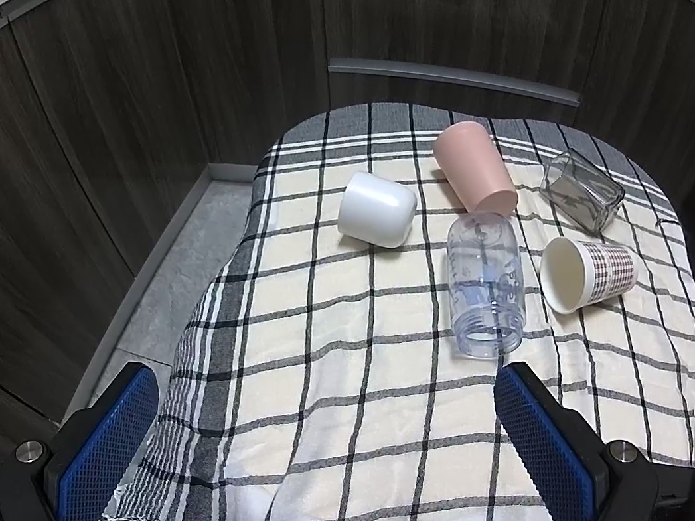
If the pink cup at column 474, row 176 had been mistakenly moved to exactly where the plaid paper cup at column 587, row 273 is, which way would it need to go back in the image, right or left?
Answer: Left
Suppose a bug flipped the camera feed horizontally. Would the white cup at column 375, row 210 then show up to the left or right of the plaid paper cup at column 587, row 273?
Answer: Right
If a gradient fades the image to black at its bottom edge, which of the pink cup at column 474, row 176 or the plaid paper cup at column 587, row 273 would be dimmed more?
Answer: The plaid paper cup
